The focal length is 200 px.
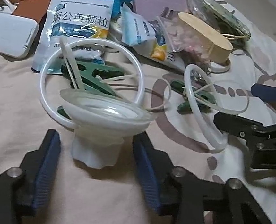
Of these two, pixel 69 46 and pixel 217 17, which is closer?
pixel 69 46

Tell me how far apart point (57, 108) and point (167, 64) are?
4.62 inches

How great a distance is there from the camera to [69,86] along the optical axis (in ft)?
0.47

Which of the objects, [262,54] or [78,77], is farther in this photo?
[262,54]

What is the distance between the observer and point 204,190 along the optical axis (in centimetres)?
8.0

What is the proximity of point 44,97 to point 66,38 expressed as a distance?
6.0cm

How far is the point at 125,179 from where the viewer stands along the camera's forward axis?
117mm

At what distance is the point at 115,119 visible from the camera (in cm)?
8.9

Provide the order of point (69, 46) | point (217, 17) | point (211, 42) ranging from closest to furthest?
1. point (69, 46)
2. point (211, 42)
3. point (217, 17)

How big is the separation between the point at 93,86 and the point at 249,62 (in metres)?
0.25

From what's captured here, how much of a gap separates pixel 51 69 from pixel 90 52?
0.04 meters

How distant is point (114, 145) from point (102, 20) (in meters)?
0.12

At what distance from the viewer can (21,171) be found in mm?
73

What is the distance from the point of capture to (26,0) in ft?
0.61

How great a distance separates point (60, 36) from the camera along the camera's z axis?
151 millimetres

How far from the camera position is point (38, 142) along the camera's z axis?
11.1cm

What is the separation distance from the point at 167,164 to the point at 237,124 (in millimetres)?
93

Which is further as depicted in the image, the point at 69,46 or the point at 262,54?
the point at 262,54

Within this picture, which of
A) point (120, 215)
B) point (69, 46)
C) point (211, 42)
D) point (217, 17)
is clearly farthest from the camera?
point (217, 17)

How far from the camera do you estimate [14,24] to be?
0.451 ft

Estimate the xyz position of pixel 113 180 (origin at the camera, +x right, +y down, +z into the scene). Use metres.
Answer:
(-0.013, 0.042, 0.114)

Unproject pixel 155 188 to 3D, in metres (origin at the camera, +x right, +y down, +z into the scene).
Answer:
(0.009, 0.033, 0.081)

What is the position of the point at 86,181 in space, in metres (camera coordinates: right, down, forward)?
(-0.028, 0.042, 0.109)
